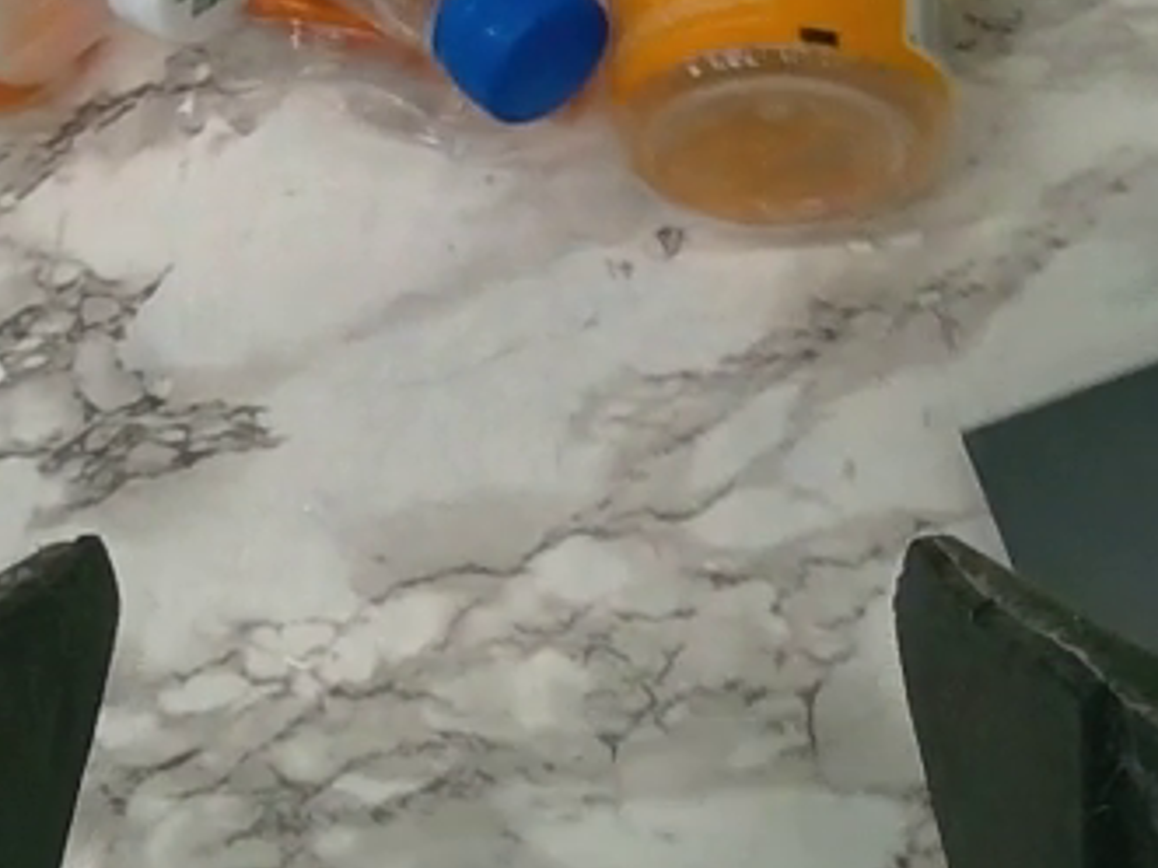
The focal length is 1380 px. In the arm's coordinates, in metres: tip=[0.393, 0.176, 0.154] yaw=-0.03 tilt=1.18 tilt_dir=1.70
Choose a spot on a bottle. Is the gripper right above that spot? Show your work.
Bottle: pixel (778, 68)
Spot straight below the gripper: (781, 672)
Gap right in the picture ~ 0.020 m
Gap up in the picture ~ 0.094 m
Picture right, in the arm's axes = (cos(yaw), sin(yaw)) = (cos(-0.03), sin(-0.03)) = (1.000, -0.030)
Picture up, in the arm's axes = (-sin(yaw), cos(yaw)) = (0.030, 1.000)
Move = gap right * picture right + gap up * picture up = 0.020 * (1.000, -0.030) + 0.094 * (0.030, 1.000) = (0.023, 0.093) m
Goal = tip + move = (0.393, 0.176) + (0.023, 0.093) = (0.416, 0.269) m
Length of the move = sqrt(0.023**2 + 0.093**2) = 0.096 m
Lined up (within 0.02 m)? 0.096 >= 0.02, so no
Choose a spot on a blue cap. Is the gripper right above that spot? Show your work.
Blue cap: pixel (523, 33)
Spot straight below the gripper: (781, 672)
Gap right in the picture ~ -0.024 m
Gap up in the picture ~ 0.107 m
Picture right, in the arm's axes = (cos(yaw), sin(yaw)) = (cos(-0.03), sin(-0.03)) = (1.000, -0.030)
Picture up, in the arm's axes = (-sin(yaw), cos(yaw)) = (0.030, 1.000)
Move = gap right * picture right + gap up * picture up = -0.024 * (1.000, -0.030) + 0.107 * (0.030, 1.000) = (-0.021, 0.108) m
Goal = tip + move = (0.393, 0.176) + (-0.021, 0.108) = (0.372, 0.284) m
Length of the move = sqrt((-0.021)**2 + 0.108**2) = 0.110 m
Lined up (within 0.02 m)? 0.110 >= 0.02, so no
